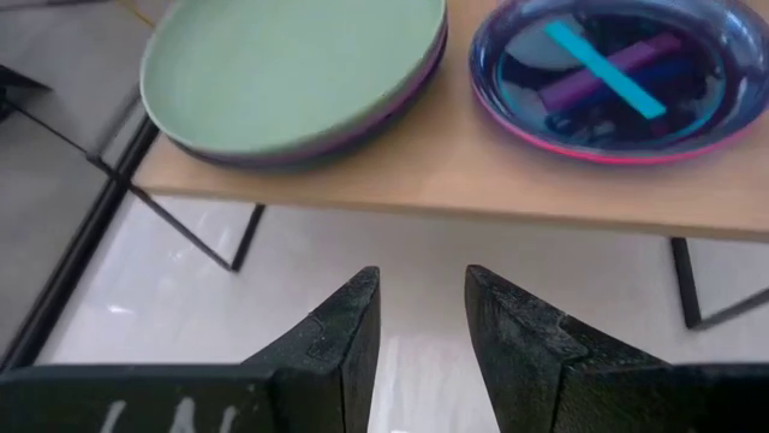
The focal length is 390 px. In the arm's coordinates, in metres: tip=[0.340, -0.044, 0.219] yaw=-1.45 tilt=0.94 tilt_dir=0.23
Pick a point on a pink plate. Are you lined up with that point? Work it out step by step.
Pink plate: at (601, 147)
Spot straight below the gripper: (445, 409)
Error right in the image ≈ 0.094 m
Error up in the image ≈ 0.100 m
Image right, in the arm's axes = (cos(yaw), sin(yaw)) = (cos(-1.45), sin(-1.45)) = (0.121, -0.993)
Image up, in the arm's axes = (-sin(yaw), cos(yaw)) = (0.993, 0.121)
Move = error right × image right + error up × image up = 0.094 × (0.121, -0.993) + 0.100 × (0.993, 0.121) = (0.111, -0.081) m
Goal = tip + move = (0.340, -0.044) + (0.111, -0.081) = (0.451, -0.125) m
Distance to move = √(0.111² + (-0.081)²) = 0.137 m
Lined up (within 0.02 m)? 0.137 ≥ 0.02, so no
